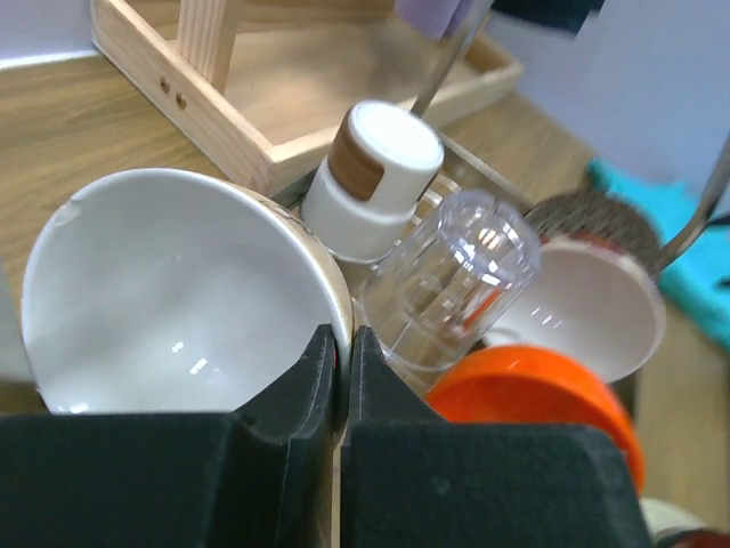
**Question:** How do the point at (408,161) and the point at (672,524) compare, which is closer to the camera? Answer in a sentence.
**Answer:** The point at (408,161) is the nearer one.

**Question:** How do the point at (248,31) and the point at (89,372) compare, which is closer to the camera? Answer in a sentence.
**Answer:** The point at (89,372) is the nearer one.

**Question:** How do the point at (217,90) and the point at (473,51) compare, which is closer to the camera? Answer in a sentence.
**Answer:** The point at (217,90) is the nearer one.

